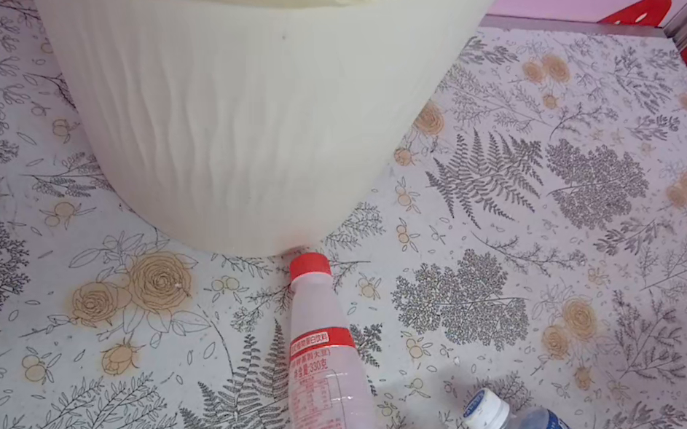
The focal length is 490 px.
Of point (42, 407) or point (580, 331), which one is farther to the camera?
point (580, 331)

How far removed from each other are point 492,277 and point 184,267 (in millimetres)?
260

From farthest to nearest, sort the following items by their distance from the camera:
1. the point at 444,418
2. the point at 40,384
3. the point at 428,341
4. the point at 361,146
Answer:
the point at 428,341 → the point at 444,418 → the point at 40,384 → the point at 361,146

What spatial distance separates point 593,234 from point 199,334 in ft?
1.305

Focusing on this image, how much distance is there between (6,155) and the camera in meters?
0.370

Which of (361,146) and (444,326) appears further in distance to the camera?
(444,326)

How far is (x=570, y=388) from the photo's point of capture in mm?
401

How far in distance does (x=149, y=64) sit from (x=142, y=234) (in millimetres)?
171

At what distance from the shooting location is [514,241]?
0.461 meters

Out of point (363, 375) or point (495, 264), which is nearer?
point (363, 375)

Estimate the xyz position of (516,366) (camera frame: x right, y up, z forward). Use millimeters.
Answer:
(150, -124, 397)

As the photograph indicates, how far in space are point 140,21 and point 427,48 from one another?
115 millimetres

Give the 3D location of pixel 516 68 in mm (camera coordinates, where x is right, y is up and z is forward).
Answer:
(201, 151, 582)

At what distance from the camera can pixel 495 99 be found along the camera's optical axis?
21.52 inches

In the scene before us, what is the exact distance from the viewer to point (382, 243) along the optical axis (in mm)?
419

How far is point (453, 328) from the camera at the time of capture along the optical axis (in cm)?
39.8

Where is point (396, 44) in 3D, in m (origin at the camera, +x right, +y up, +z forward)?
(0.023, 0.062, 0.212)

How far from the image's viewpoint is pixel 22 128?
1.256 ft

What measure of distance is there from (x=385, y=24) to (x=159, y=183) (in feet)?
0.577

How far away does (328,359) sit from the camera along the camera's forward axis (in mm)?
306

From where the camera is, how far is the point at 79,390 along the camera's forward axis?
30.7 cm

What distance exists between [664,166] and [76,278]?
62.6 cm

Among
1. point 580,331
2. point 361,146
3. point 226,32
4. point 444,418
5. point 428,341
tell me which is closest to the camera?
point 226,32
